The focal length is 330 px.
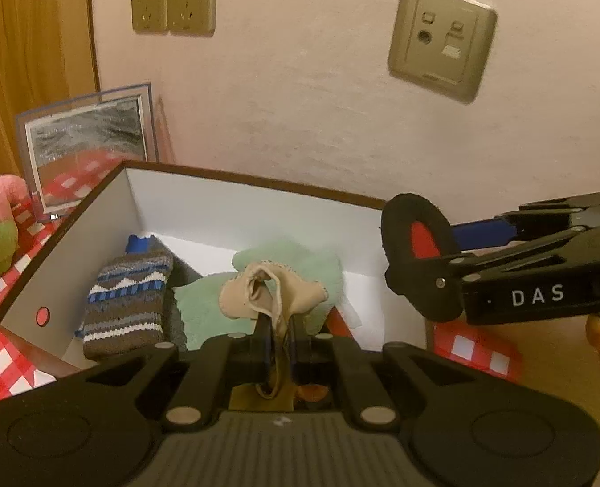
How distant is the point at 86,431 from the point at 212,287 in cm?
28.7

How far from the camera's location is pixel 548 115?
213mm

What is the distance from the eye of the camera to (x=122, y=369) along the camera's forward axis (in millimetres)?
72

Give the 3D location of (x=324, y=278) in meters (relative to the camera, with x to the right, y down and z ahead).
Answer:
(0.025, 0.036, 0.342)

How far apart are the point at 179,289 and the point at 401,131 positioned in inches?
10.77

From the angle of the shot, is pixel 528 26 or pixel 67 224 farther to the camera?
pixel 67 224

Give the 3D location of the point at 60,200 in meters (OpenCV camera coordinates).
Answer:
(-0.361, -0.066, 0.407)

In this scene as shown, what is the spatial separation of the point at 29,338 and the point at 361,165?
14.99 inches

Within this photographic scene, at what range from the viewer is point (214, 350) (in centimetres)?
9.2

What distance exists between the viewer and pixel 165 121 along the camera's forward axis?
0.463 meters

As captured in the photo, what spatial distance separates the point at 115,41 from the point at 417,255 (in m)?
0.552

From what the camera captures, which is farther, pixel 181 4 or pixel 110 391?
pixel 181 4

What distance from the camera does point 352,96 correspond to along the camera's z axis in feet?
1.003

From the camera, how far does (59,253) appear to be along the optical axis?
0.264m

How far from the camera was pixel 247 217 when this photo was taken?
0.380m

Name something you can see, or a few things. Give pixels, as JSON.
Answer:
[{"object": "upright beige sock", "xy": [272, 292]}]

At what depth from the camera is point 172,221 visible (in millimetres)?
404

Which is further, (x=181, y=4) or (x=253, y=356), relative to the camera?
(x=181, y=4)
